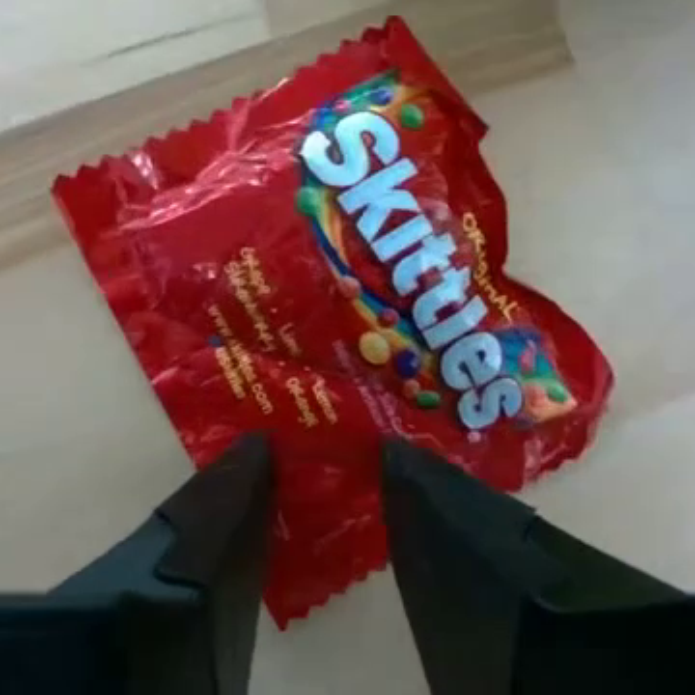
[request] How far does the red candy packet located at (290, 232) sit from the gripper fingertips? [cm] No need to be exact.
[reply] 4
